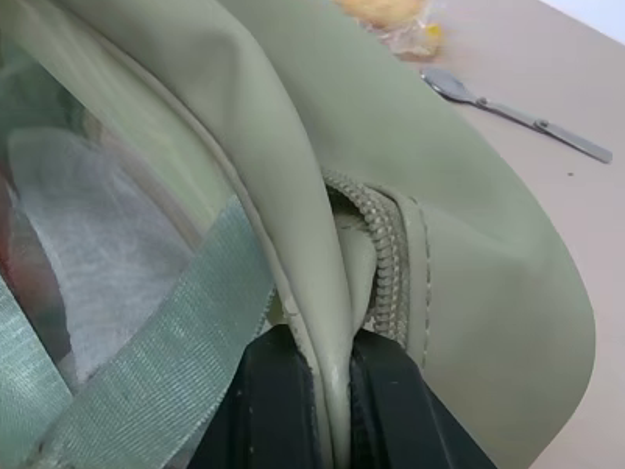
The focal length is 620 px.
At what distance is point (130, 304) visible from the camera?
0.165 m

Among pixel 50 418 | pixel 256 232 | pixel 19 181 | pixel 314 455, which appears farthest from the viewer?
pixel 19 181

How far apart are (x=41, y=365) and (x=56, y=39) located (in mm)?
75

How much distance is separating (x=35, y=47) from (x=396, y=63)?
80 millimetres

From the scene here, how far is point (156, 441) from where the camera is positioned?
0.381 ft

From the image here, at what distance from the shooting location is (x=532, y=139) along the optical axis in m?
0.434

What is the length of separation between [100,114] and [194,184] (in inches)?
1.20

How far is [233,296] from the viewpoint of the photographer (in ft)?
0.336

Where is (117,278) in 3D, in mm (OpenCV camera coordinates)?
(-55, 12, 170)

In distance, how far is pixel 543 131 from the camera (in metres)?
0.443

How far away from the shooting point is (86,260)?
0.175 metres

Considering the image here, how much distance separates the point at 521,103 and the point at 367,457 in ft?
1.467

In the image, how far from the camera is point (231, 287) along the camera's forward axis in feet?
0.335

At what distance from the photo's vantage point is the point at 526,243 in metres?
0.118

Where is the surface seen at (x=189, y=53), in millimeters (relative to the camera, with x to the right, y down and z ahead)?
(-22, -32, 111)

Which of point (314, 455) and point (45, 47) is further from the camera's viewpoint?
point (45, 47)

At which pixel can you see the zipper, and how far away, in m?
(381, 267), 0.097 m

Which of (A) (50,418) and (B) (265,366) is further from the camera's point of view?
(A) (50,418)
